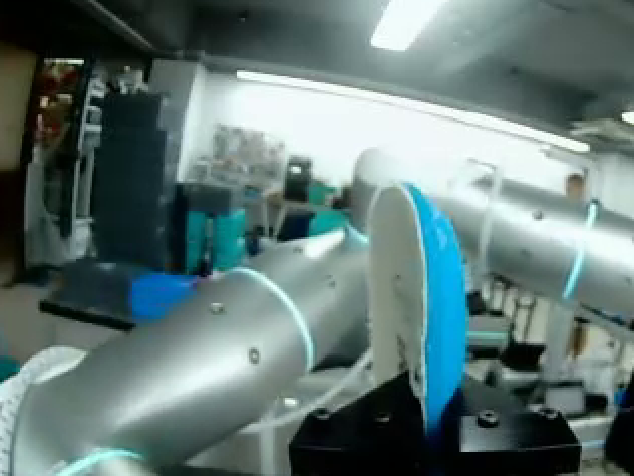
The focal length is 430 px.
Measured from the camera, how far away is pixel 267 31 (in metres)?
4.61

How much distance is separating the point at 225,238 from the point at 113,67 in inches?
143.93

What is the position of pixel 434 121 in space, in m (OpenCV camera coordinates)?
(1.374, -1.406, 4.824)

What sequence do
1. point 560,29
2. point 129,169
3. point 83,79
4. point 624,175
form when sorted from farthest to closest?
point 624,175 → point 83,79 → point 560,29 → point 129,169

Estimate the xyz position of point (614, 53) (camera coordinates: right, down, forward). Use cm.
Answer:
(258.8, -170.9, 286.4)

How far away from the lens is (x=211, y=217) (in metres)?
1.92

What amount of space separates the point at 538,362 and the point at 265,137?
13.090 ft

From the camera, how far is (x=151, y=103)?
1.62m

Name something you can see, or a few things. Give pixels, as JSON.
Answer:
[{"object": "blue insole", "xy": [418, 314]}]

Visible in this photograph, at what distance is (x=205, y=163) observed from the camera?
5018mm

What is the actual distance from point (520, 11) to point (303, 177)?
2.86 meters

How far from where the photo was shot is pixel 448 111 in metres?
4.66

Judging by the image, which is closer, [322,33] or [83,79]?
[83,79]

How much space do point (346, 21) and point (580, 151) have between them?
338.0cm

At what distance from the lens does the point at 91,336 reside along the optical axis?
4.239ft

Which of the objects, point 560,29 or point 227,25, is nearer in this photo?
point 560,29

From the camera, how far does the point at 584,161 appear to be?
15.047 feet

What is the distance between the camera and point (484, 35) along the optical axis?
3067mm
